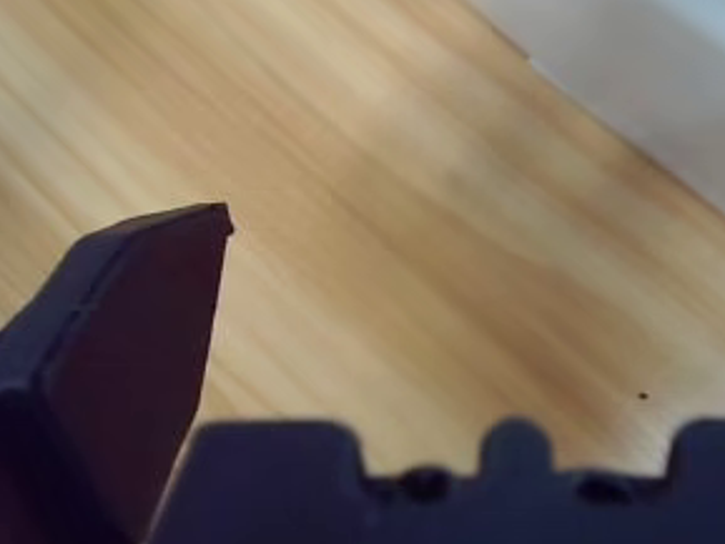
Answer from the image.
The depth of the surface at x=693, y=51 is 6 inches.
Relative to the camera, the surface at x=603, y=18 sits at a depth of 8 inches.
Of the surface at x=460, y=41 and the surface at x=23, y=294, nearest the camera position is the surface at x=460, y=41.
